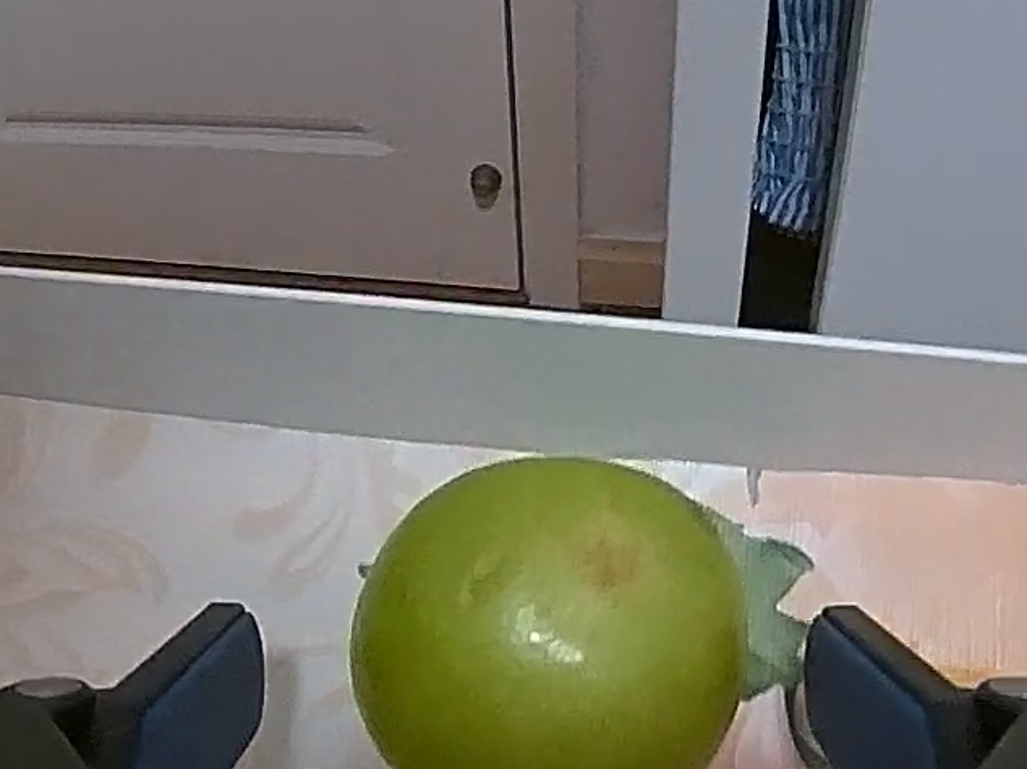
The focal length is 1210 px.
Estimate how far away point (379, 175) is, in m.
1.304
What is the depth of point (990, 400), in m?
0.179
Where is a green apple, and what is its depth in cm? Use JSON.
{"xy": [546, 651], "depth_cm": 14.0}
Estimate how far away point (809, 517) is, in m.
0.193
